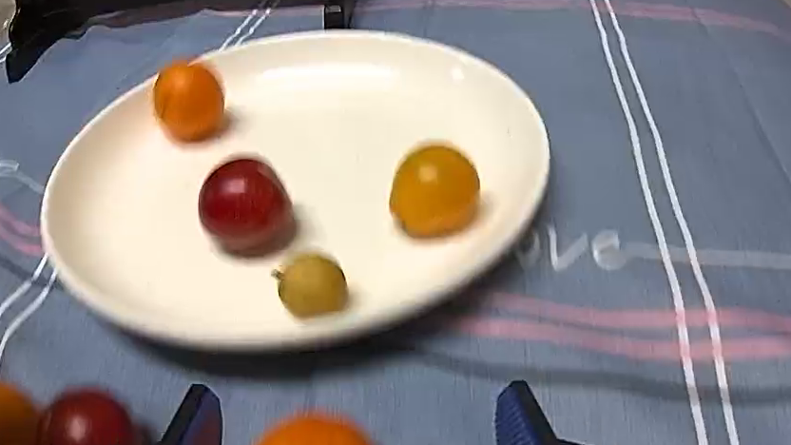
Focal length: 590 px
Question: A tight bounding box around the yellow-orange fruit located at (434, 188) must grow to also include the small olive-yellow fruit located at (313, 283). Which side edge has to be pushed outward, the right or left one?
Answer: left

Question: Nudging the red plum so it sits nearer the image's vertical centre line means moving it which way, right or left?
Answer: right

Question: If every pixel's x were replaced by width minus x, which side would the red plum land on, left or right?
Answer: right

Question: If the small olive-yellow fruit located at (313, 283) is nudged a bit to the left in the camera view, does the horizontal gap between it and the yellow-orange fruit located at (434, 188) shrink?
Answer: no

